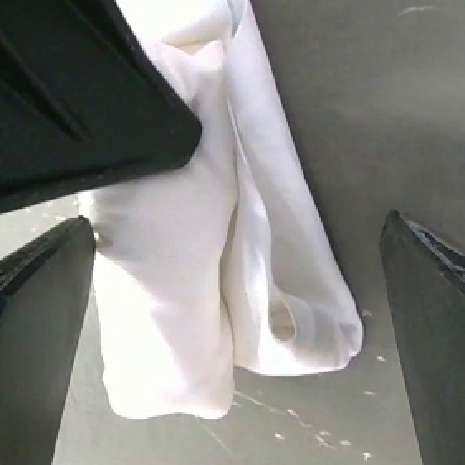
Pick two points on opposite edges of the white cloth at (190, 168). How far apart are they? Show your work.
Actual size ≈ 5.2 cm
Opposite edges: (87, 204), (290, 134)
Apparent size = √((290 − 87)² + (204 − 134)²) = 215 px
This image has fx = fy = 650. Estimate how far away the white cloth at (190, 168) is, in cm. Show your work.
Depth = focal length × actual size / apparent size = 650 × 5.2 / 215 = 15.7 cm
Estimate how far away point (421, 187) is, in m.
0.145
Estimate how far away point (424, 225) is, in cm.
14.7
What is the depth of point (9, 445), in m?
0.097
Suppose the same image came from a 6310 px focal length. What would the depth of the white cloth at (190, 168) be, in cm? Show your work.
Depth = focal length × actual size / apparent size = 6310 × 5.2 / 215 = 152.6 cm
